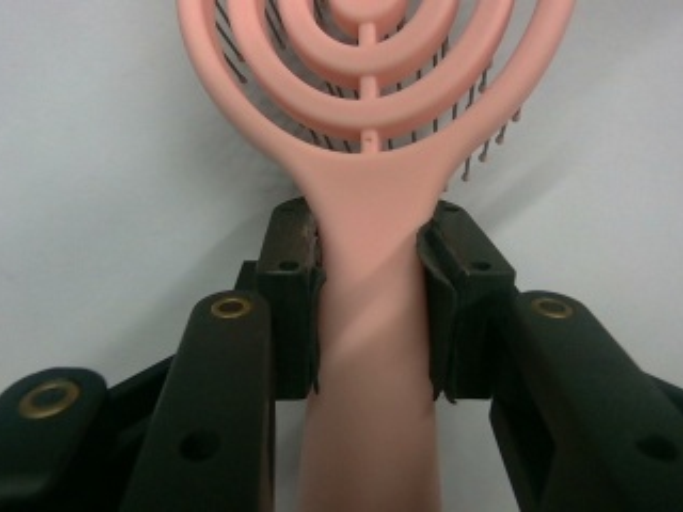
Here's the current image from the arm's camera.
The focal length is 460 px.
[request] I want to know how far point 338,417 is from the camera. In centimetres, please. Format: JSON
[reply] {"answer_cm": 7.7}
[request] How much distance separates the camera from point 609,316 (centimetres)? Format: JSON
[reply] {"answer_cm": 11.4}
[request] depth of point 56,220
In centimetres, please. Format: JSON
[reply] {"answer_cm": 11.1}
